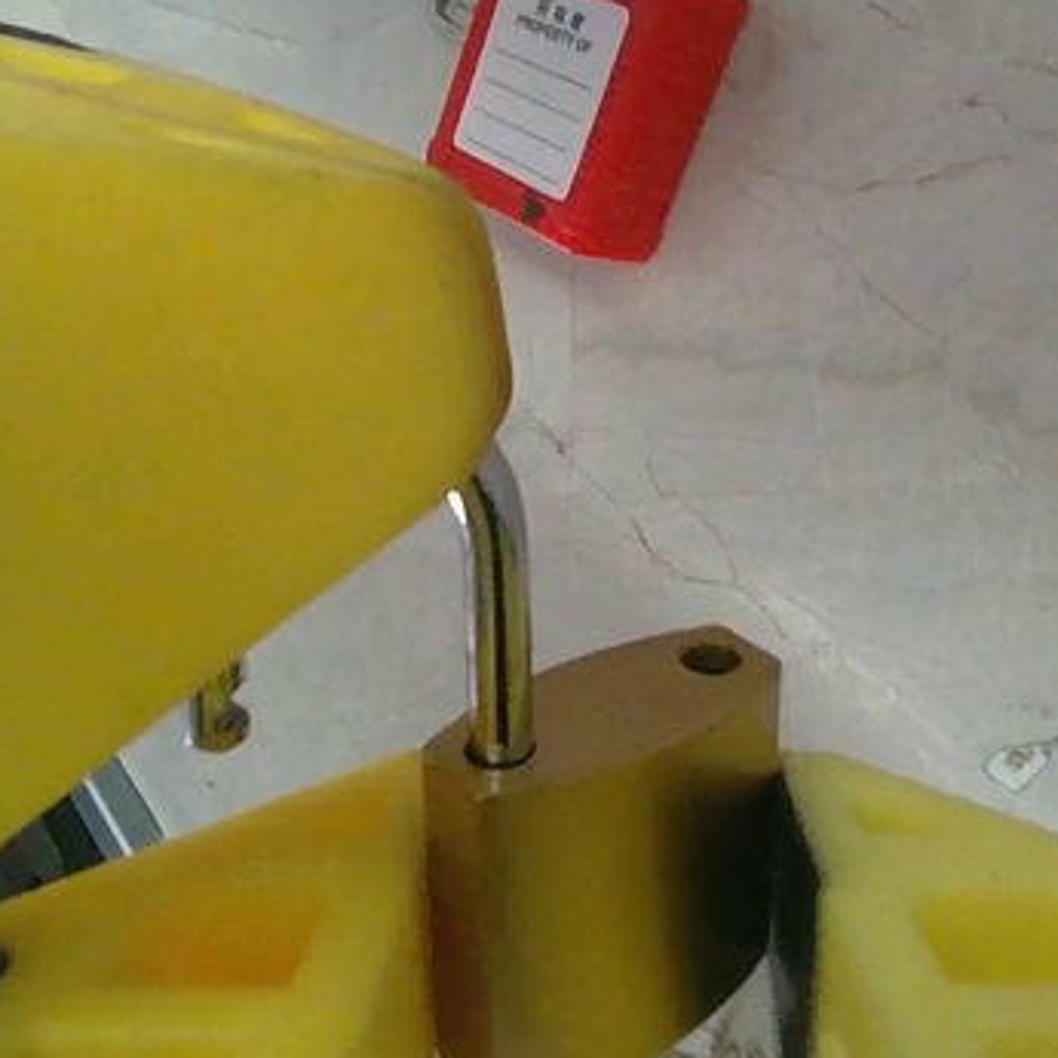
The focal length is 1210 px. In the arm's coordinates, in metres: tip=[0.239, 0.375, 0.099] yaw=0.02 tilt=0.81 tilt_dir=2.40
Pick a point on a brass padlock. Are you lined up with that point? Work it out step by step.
Brass padlock: at (596, 829)
Spot straight below the gripper: (615, 814)
Error right in the image ≈ 0.008 m
Error up in the image ≈ 0.003 m
Image right, in the arm's axes = (cos(yaw), sin(yaw)) = (cos(0.02), sin(0.02)) = (1.000, 0.020)
Image up, in the arm's axes = (-sin(yaw), cos(yaw)) = (-0.020, 1.000)
Move = error right * image right + error up * image up = 0.008 * (1.000, 0.020) + 0.003 * (-0.020, 1.000) = (0.008, 0.003) m
Target = tip + move = (0.239, 0.375) + (0.008, 0.003) = (0.247, 0.378) m
Distance to move = sqrt(0.008^2 + 0.003^2) = 0.009 m
Lined up (within 0.02 m)? 0.009 < 0.02, so yes
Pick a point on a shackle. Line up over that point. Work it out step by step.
Shackle: at (498, 599)
Spot straight below the gripper: (615, 814)
Error right in the image ≈ 0.007 m (as if seen from straight overhead; perspective puts the point's pixel left of the landing spot)
Error up in the image ≈ 0.019 m
Image right, in the arm's axes = (cos(yaw), sin(yaw)) = (cos(0.02), sin(0.02)) = (1.000, 0.020)
Image up, in the arm's axes = (-sin(yaw), cos(yaw)) = (-0.020, 1.000)
Move = error right * image right + error up * image up = 0.007 * (1.000, 0.020) + 0.019 * (-0.020, 1.000) = (0.007, 0.019) m
Target = tip + move = (0.239, 0.375) + (0.007, 0.019) = (0.246, 0.394) m
Distance to move = sqrt(0.007^2 + 0.019^2) = 0.02025 m
Lined up before moving (within 0.02 m)? 0.02025 >= 0.02, so no
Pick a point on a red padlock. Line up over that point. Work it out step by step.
Red padlock: at (587, 81)
Spot straight below the gripper: (615, 814)
Error right in the image ≈ -0.051 m
Error up in the image ≈ 0.082 m
Image right, in the arm's axes = (cos(yaw), sin(yaw)) = (cos(0.02), sin(0.02)) = (1.000, 0.020)
Image up, in the arm's axes = (-sin(yaw), cos(yaw)) = (-0.020, 1.000)
Move = error right * image right + error up * image up = -0.051 * (1.000, 0.020) + 0.082 * (-0.020, 1.000) = (-0.053, 0.081) m
Target = tip + move = (0.239, 0.375) + (-0.053, 0.081) = (0.186, 0.456) m
Distance to move = sqrt((-0.053)^2 + 0.081^2) = 0.097 m
Lined up before moving (within 0.02 m)? 0.097 >= 0.02, so no
